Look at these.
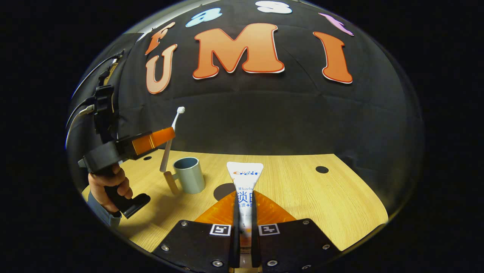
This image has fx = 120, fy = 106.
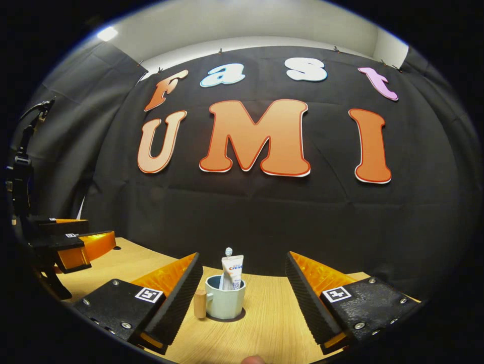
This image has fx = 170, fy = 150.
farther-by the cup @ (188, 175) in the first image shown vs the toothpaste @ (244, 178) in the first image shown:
12 cm
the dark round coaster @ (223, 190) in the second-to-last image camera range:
31 cm
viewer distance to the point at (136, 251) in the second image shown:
49 cm
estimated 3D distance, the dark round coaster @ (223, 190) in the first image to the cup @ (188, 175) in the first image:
11 cm
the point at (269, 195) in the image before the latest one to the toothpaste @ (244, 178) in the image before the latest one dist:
18 cm
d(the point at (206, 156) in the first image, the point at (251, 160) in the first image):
21 cm
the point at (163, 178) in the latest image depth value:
57 cm
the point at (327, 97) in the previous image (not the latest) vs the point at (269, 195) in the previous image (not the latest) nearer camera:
the point at (269, 195) in the previous image (not the latest)
